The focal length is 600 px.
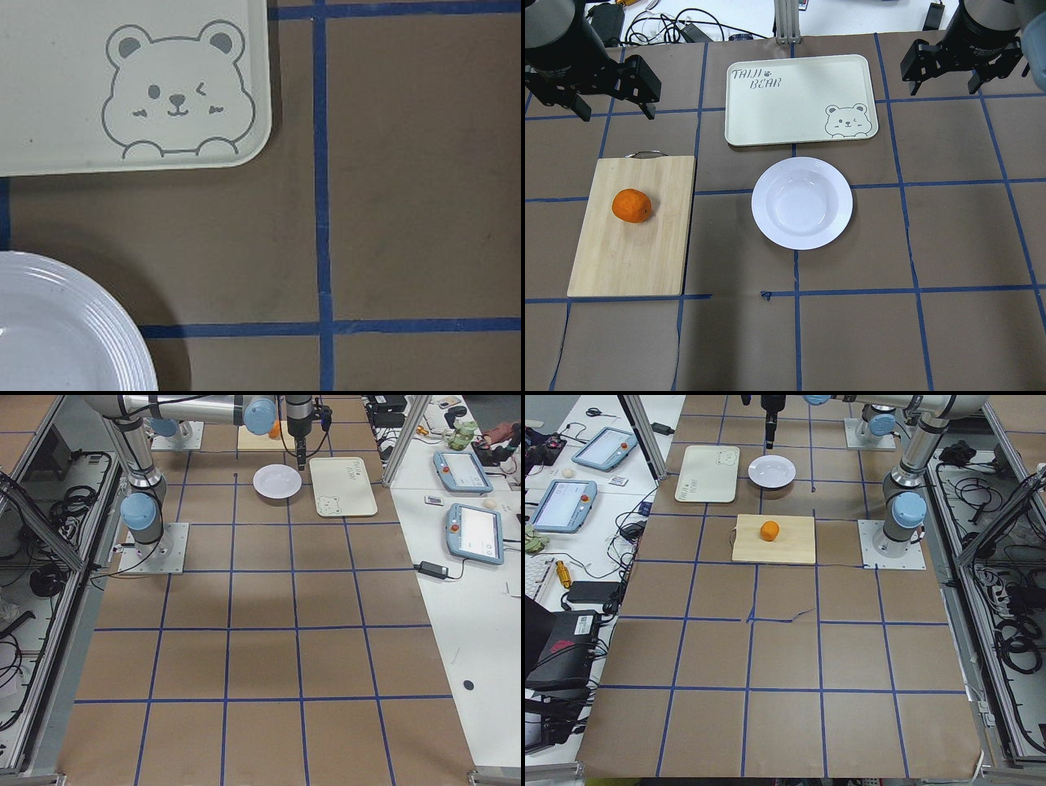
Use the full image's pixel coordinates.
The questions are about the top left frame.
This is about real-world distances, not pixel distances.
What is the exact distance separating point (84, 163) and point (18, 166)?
0.050 m

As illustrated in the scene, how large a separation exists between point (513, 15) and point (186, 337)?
1.132 ft

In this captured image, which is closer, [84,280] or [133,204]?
[84,280]

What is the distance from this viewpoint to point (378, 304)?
44.4 centimetres

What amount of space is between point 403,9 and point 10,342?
1.268 feet

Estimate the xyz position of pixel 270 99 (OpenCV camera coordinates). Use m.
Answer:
(0.007, -0.072, 0.456)

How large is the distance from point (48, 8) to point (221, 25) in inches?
5.19

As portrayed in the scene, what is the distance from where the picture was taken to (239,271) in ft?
1.488

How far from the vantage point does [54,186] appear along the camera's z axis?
0.468 m

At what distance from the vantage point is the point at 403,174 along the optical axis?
449 mm

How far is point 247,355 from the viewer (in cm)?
44.9

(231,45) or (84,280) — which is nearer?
(84,280)

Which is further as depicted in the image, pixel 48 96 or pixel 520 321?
pixel 48 96

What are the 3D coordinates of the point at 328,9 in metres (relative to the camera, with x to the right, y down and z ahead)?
(0.051, -0.139, 0.461)

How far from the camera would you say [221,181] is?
1.504ft

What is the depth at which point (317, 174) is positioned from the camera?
454 mm

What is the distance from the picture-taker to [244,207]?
45.6cm

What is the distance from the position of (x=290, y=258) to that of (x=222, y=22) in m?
0.184

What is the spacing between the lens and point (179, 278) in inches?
17.98

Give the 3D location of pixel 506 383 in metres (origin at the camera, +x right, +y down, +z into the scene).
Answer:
(0.184, 0.141, 0.433)

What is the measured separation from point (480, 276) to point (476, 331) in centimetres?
4.1
